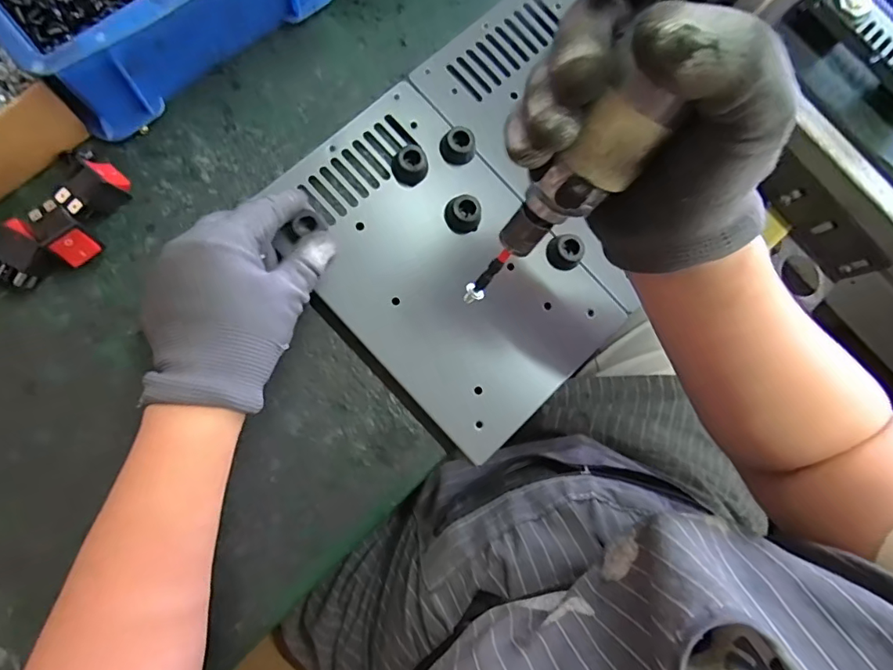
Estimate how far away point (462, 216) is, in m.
0.33
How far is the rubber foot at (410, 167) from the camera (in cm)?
33.9
